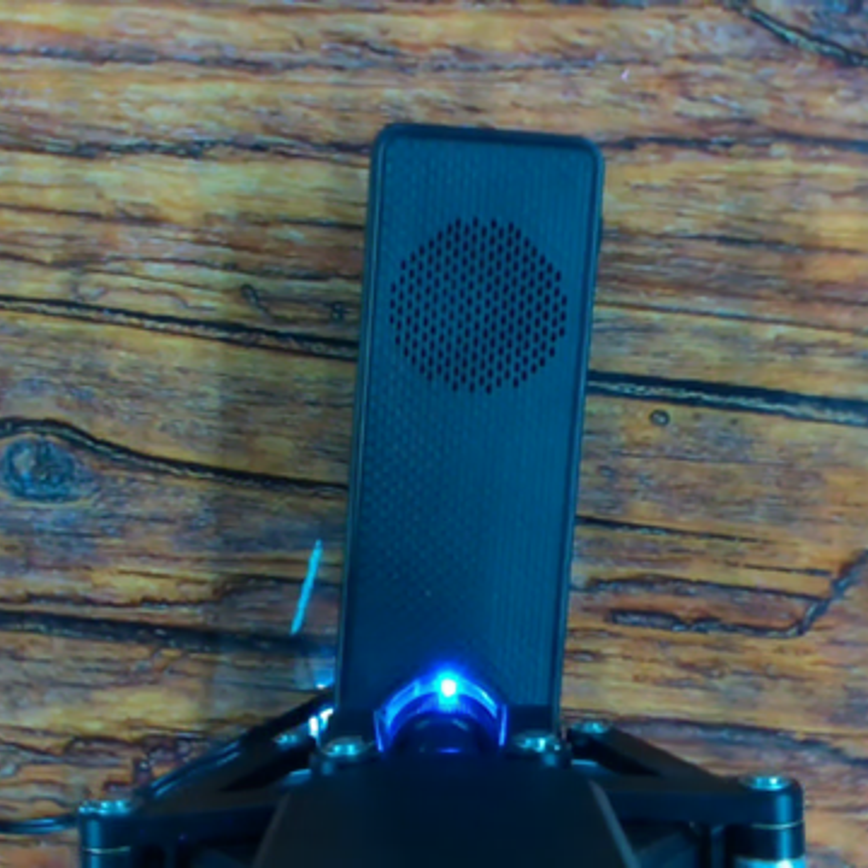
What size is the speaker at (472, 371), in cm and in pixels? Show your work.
Real size ≈ 13.8 cm
Edge pixels: (453, 671), (489, 130)
Size in the image = sqrt((489 - 453)^2 + (671 - 130)^2) = 542 px
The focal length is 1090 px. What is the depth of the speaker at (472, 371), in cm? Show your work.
Distance = focal length * real size / size in the image = 1090 * 13.8 / 542 = 27.8 cm
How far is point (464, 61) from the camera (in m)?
0.33
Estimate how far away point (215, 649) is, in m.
0.34
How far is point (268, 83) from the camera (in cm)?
32.8
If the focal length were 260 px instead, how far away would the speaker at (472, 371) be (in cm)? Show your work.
Distance = focal length * real size / size in the image = 260 * 13.8 / 542 = 6.6 cm
